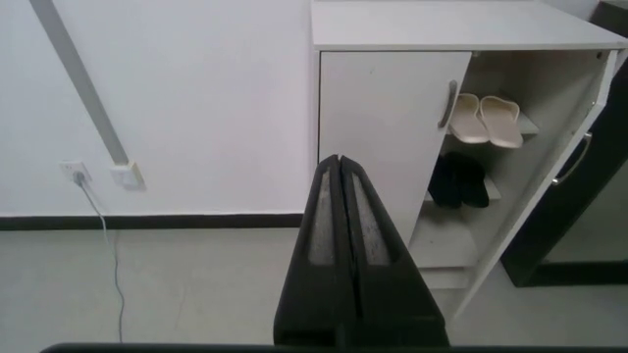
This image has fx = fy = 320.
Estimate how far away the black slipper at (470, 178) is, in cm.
86.4
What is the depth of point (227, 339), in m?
0.83
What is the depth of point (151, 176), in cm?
96.8
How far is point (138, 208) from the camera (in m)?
1.06
